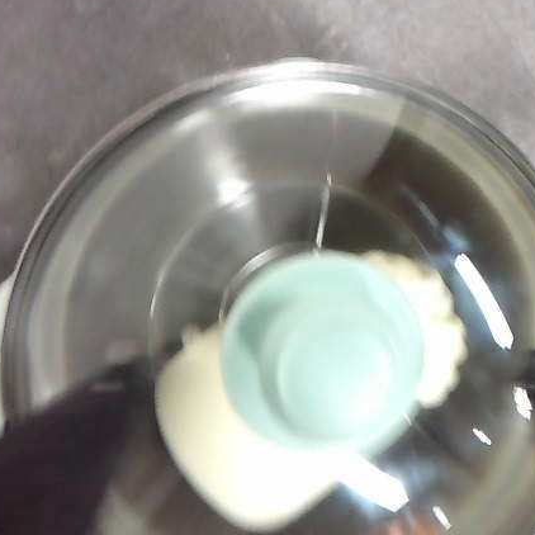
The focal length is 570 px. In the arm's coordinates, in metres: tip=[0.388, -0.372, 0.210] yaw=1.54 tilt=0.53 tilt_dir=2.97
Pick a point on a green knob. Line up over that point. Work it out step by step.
Green knob: pixel (322, 364)
Spot straight below the gripper: (342, 369)
Offset right in the picture ≈ -0.005 m
Offset up in the picture ≈ 0.002 m
Picture right, in the arm's axes = (cos(yaw), sin(yaw)) = (cos(1.54), sin(1.54)) = (0.031, 1.000)
Picture up, in the arm's axes = (-sin(yaw), cos(yaw)) = (-1.000, 0.031)
Move = offset right × picture right + offset up × picture up = -0.005 × (0.031, 1.000) + 0.002 × (-1.000, 0.031) = (-0.002, -0.005) m
Target = tip + move = (0.388, -0.372) + (-0.002, -0.005) = (0.386, -0.377) m
Length of the move = √((-0.002)² + (-0.005)²) = 0.005 m
Lined up before moving (within 0.02 m)? 0.005 < 0.02, so yes
